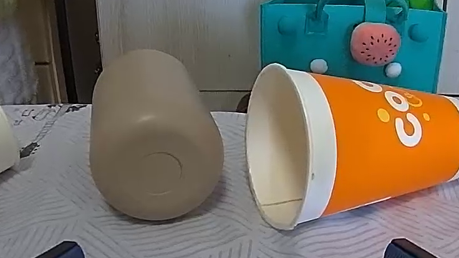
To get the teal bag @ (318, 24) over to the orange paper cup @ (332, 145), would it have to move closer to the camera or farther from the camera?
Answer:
closer
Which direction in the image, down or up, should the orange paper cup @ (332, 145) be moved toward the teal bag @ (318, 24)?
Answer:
up
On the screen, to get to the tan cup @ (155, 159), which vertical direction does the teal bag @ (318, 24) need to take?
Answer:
down
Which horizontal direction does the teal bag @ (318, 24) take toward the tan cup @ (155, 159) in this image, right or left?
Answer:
left
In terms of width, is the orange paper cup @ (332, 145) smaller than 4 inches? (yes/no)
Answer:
yes
